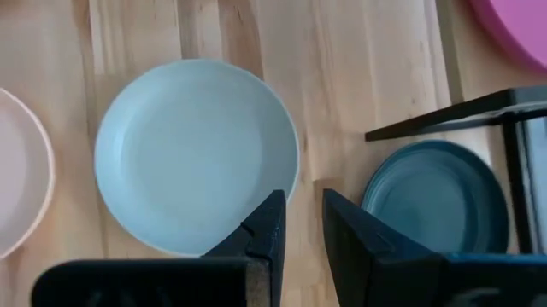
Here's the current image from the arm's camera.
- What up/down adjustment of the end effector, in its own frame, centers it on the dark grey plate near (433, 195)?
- down: 114 millimetres
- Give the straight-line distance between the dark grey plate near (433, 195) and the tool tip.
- roughly 300 millimetres
